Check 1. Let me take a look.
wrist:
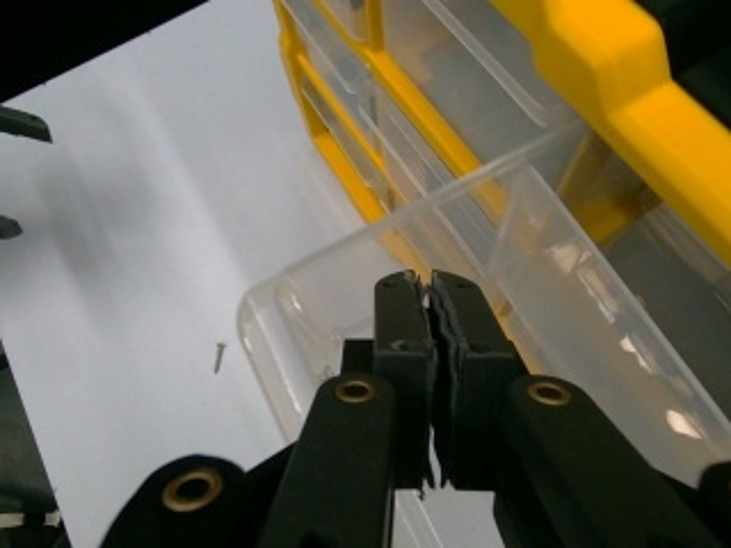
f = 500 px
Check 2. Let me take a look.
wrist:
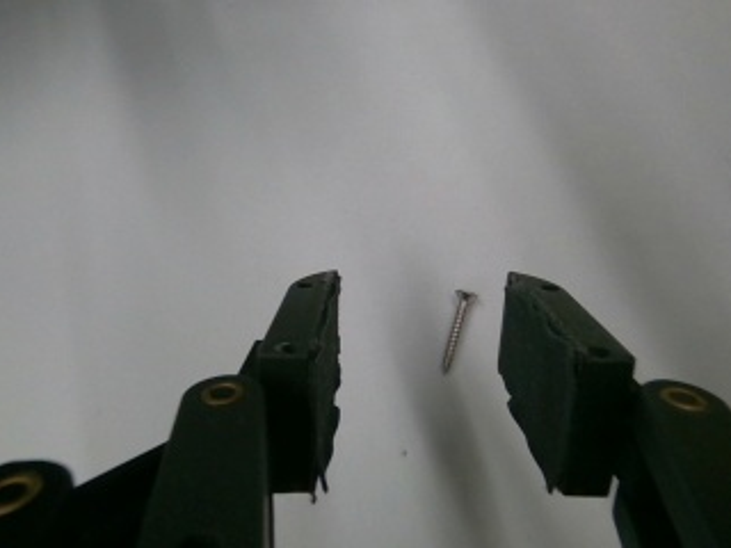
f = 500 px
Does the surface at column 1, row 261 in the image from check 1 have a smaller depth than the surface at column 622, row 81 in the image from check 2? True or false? false
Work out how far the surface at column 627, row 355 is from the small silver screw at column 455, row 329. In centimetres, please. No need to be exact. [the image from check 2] approx. 8 centimeters
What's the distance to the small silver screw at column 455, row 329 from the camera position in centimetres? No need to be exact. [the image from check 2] approx. 15 centimeters
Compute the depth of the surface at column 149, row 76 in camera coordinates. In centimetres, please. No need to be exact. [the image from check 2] approx. 20 centimeters
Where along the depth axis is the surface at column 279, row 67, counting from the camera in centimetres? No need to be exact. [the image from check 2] approx. 19 centimeters
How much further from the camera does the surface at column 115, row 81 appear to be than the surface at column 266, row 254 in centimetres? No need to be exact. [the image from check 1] approx. 10 centimeters
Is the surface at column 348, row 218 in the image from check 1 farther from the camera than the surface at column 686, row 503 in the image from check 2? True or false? true
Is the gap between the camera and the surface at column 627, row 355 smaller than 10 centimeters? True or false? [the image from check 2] true
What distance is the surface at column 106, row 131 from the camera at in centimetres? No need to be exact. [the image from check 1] approx. 52 centimeters
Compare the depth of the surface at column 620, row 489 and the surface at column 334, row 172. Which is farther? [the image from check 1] the surface at column 334, row 172
